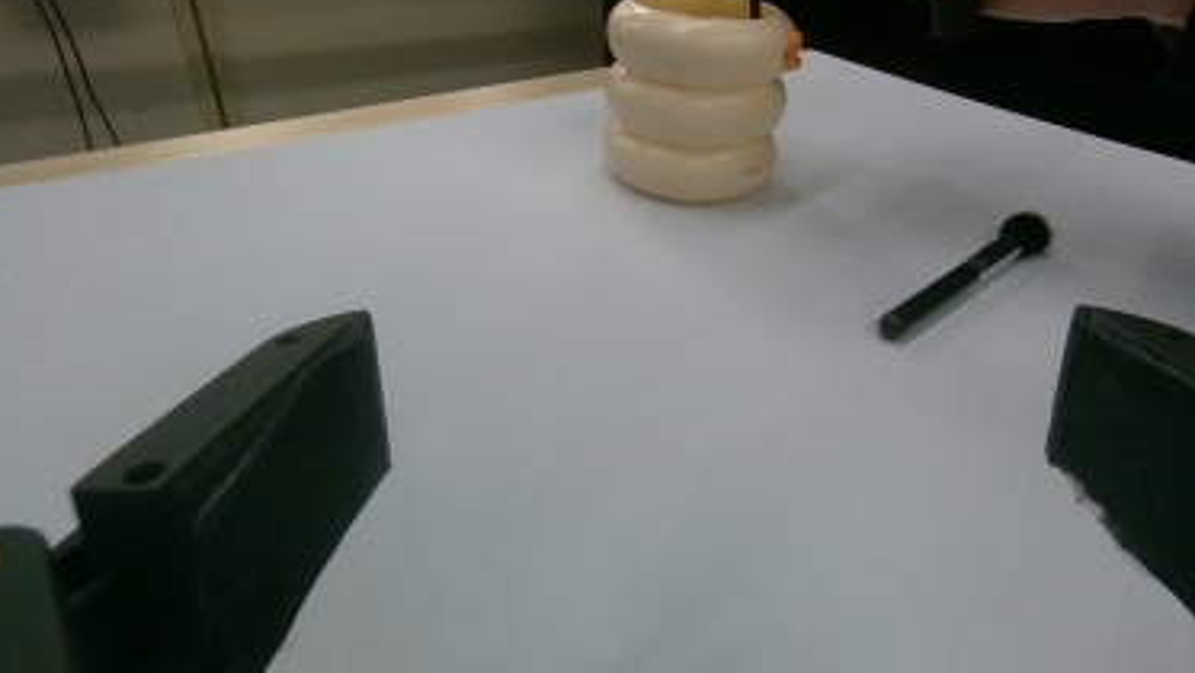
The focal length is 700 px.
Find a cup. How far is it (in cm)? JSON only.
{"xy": [696, 97], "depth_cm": 35.6}
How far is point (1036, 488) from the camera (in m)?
0.23
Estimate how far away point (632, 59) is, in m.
0.36
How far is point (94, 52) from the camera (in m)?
1.17
